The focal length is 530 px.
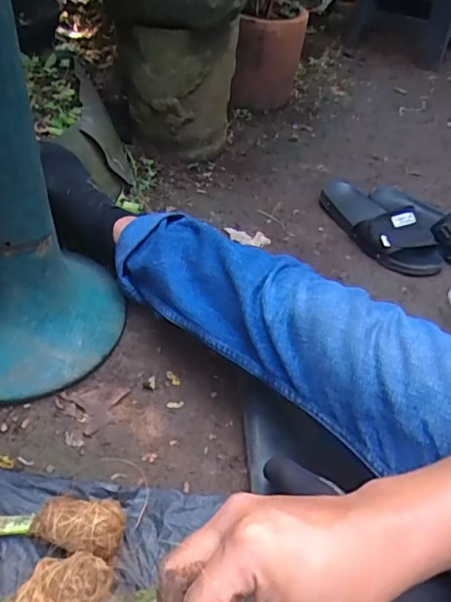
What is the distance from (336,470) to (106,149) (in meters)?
0.642

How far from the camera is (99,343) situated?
27.53 inches

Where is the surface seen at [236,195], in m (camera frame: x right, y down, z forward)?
(0.020, -0.209, 1.034)

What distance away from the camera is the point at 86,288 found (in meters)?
0.733

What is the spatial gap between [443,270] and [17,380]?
0.698 metres

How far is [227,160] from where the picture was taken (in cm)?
113.5

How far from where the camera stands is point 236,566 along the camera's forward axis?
0.269 m

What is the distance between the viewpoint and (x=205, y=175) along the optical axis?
1049 mm

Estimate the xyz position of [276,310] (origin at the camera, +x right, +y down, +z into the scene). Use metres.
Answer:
(0.052, 0.008, 0.551)

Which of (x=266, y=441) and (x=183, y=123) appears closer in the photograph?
(x=266, y=441)

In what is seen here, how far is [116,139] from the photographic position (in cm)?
99.9

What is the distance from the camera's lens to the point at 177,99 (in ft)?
3.178

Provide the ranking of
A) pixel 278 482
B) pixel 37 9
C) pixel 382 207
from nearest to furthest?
pixel 278 482
pixel 382 207
pixel 37 9

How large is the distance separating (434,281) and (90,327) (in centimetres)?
57.5

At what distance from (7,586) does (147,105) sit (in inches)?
31.71

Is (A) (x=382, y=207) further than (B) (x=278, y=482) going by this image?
Yes

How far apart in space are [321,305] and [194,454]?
240 mm

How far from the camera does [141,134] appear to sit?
3.491 feet

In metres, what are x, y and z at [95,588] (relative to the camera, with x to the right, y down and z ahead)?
(-0.114, 0.247, 0.473)

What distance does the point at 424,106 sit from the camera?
1505 millimetres

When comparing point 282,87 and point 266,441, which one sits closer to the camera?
point 266,441

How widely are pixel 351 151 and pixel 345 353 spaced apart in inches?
35.07

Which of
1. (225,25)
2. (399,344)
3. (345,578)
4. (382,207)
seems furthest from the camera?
(382,207)
